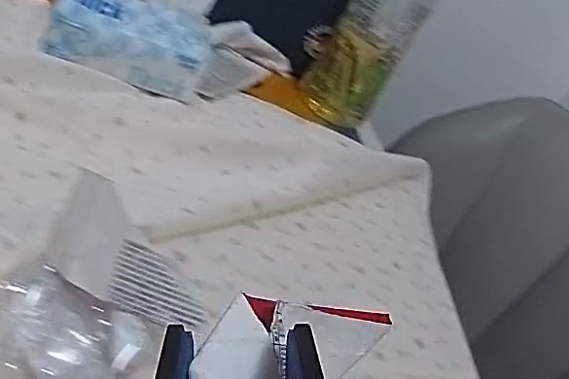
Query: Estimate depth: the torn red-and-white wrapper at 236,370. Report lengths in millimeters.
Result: 127 millimeters
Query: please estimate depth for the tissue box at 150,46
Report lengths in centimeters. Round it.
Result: 47 centimeters
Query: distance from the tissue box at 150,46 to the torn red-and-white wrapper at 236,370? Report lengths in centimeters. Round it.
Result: 38 centimeters
